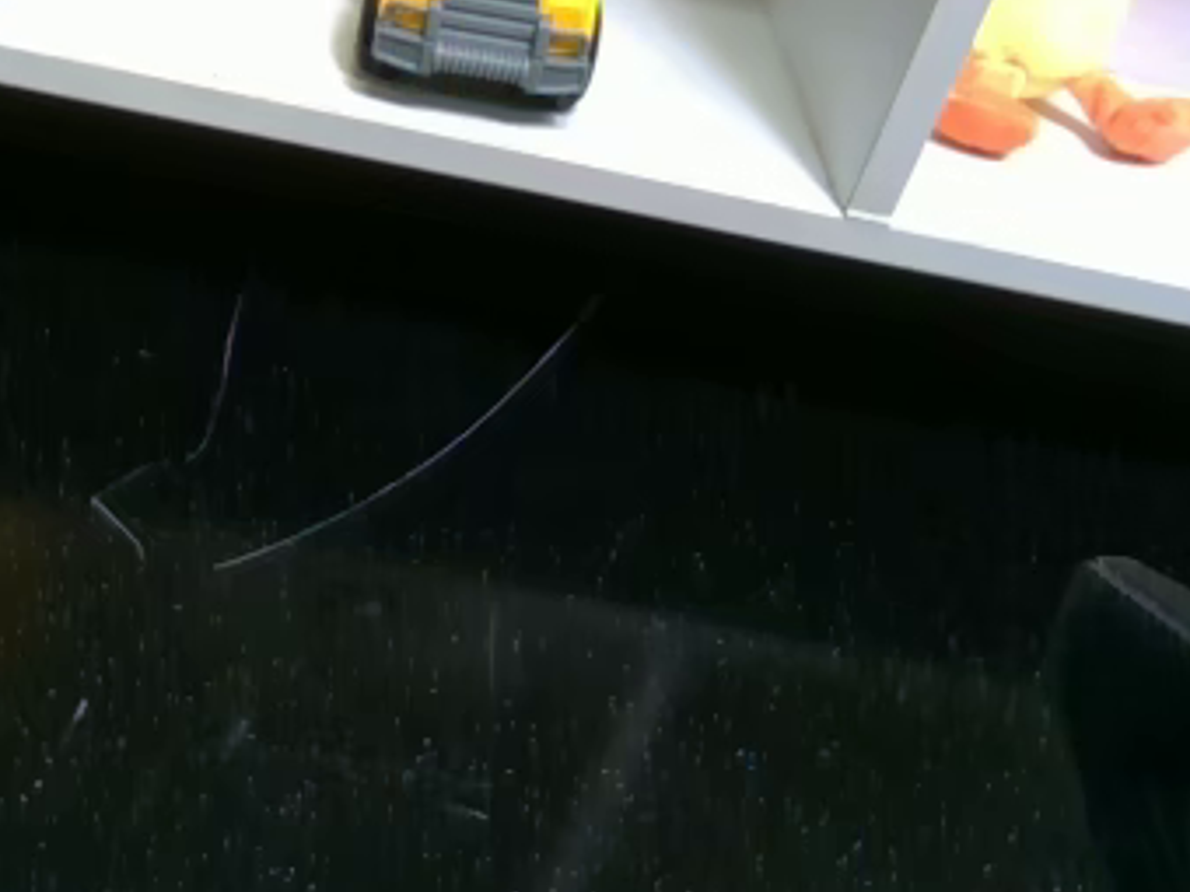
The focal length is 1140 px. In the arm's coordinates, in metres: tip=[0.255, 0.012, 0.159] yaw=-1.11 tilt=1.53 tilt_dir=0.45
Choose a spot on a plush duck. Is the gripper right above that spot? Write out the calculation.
Plush duck: at (1051, 22)
Going straight down, the gripper lands: below the image
Gap right in the image ~ 0.174 m
Gap up in the image ~ 0.290 m
Image right, in the arm's axes = (cos(yaw), sin(yaw)) = (cos(-1.11), sin(-1.11)) = (0.445, -0.896)
Image up, in the arm's axes = (-sin(yaw), cos(yaw)) = (0.896, 0.445)
Move = gap right * image right + gap up * image up = 0.174 * (0.445, -0.896) + 0.290 * (0.896, 0.445) = (0.337, -0.027) m
Target = tip + move = (0.255, 0.012) + (0.337, -0.027) = (0.592, -0.015) m
Length of the move = sqrt(0.337**2 + (-0.027)**2) = 0.338 m
Lined up (within 0.02 m)? 0.338 >= 0.02, so no
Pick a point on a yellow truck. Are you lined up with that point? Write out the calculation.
Yellow truck: at (484, 1)
Going straight down, the gripper lands: below the image
Gap right in the image ~ -0.002 m
Gap up in the image ~ 0.216 m
Image right, in the arm's axes = (cos(yaw), sin(yaw)) = (cos(-1.11), sin(-1.11)) = (0.445, -0.896)
Image up, in the arm's axes = (-sin(yaw), cos(yaw)) = (0.896, 0.445)
Move = gap right * image right + gap up * image up = -0.002 * (0.445, -0.896) + 0.216 * (0.896, 0.445) = (0.193, 0.098) m
Target = tip + move = (0.255, 0.012) + (0.193, 0.098) = (0.448, 0.110) m
Length of the move = sqrt(0.193**2 + 0.098**2) = 0.216 m
Lined up (within 0.02 m)? 0.216 >= 0.02, so no
